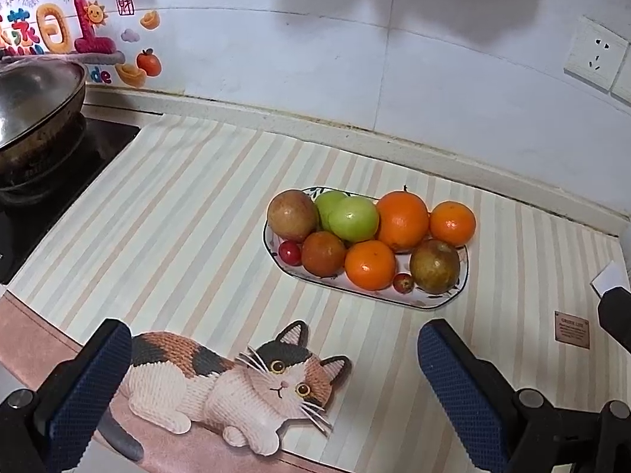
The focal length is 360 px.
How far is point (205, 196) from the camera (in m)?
0.55
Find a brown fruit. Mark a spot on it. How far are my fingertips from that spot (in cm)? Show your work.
Where the fingertips would meet: pixel (271, 311), depth ≈ 13.1 cm
Brown fruit: pixel (292, 212), depth ≈ 43.3 cm
Forward = object depth − fingertip depth = 43.3 − 13.1 = 30.2 cm
Right of the fingertips ≈ 2.4 cm
Down from the fingertips ≈ -4.1 cm
Total distance = √(forward² + right² + down²) = √(30.2² + 2.4² + (-4.1)²) = 30.6 cm
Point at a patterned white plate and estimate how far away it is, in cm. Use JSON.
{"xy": [419, 300], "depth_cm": 40.8}
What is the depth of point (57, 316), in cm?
41.7
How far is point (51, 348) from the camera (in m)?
0.39
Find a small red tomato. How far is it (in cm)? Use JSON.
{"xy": [288, 252], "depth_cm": 43.6}
